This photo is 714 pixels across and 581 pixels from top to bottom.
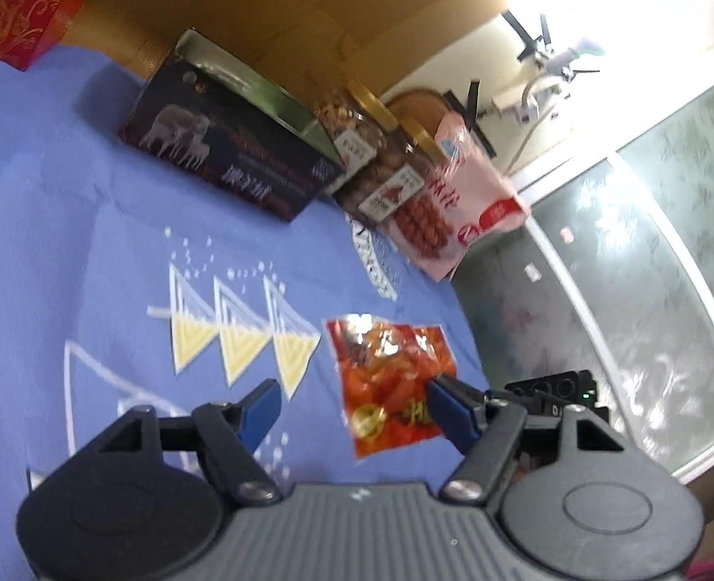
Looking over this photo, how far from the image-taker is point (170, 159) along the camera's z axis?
0.253m

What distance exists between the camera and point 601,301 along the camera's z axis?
61.3cm

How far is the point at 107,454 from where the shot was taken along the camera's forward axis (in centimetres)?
5.9

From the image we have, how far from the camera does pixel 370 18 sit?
35.5cm

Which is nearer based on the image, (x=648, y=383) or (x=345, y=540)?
(x=345, y=540)

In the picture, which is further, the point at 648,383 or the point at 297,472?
the point at 648,383

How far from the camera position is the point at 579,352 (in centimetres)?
61.9

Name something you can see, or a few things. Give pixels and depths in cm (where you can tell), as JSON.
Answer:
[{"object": "dark box", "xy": [229, 155], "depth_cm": 27.6}, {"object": "blue cloth", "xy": [46, 192]}, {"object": "pink bag", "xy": [460, 192], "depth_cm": 56.0}]

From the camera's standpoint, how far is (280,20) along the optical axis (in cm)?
32.6

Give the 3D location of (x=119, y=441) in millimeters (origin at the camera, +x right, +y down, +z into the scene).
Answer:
(-63, 39, 70)

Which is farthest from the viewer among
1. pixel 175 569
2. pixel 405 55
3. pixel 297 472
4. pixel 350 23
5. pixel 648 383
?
pixel 648 383

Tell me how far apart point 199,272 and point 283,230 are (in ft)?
0.469

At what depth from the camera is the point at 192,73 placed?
0.204 metres

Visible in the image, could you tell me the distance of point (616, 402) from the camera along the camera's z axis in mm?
551

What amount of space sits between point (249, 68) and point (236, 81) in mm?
21

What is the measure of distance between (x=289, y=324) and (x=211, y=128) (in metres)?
0.175

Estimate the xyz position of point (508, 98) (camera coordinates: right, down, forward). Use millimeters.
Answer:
(262, -338, 507)

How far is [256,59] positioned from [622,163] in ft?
2.596
